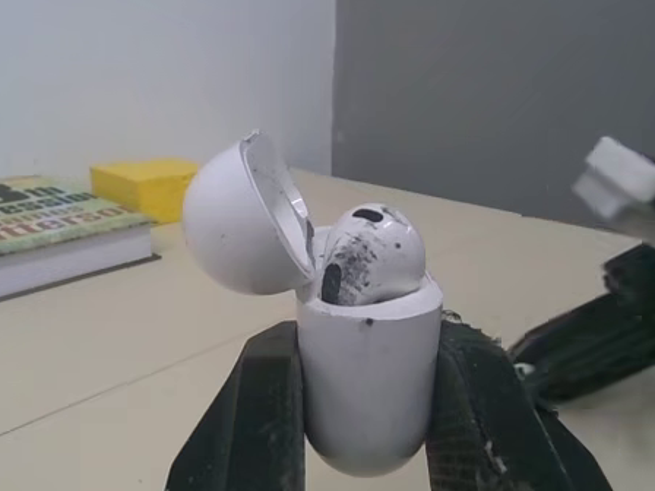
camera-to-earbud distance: 3 inches.
